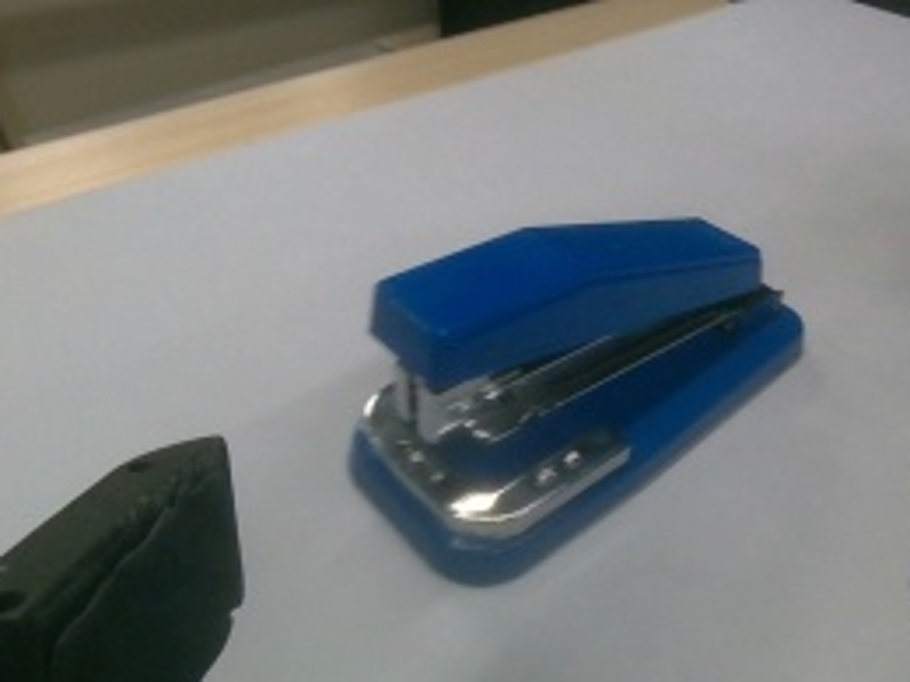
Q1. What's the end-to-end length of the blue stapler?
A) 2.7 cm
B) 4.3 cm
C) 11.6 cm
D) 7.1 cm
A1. C

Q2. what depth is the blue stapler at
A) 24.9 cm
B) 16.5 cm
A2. B

